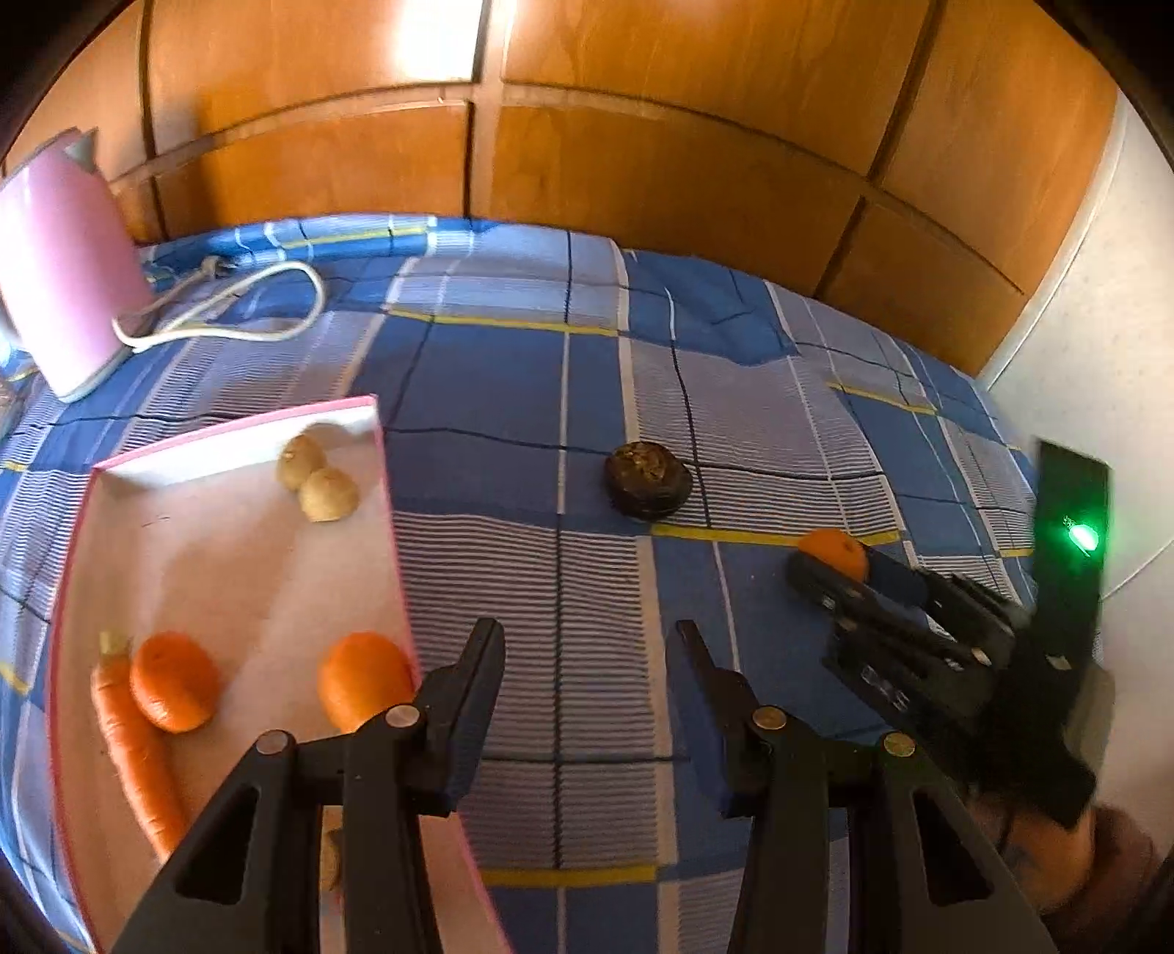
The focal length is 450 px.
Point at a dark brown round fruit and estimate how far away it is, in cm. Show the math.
Position in the image: (650, 485)
Opposite edges: (614, 450), (675, 512)
Apparent size = √((675 − 614)² + (512 − 450)²) = 87 px
True size ≈ 4.2 cm
Distance = focal length × true size / apparent size = 450 × 4.2 / 87 = 21.7 cm
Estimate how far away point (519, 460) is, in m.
0.23
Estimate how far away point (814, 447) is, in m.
0.27
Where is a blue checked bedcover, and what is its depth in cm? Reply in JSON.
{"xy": [515, 352], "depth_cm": 27.6}
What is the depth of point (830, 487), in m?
0.26
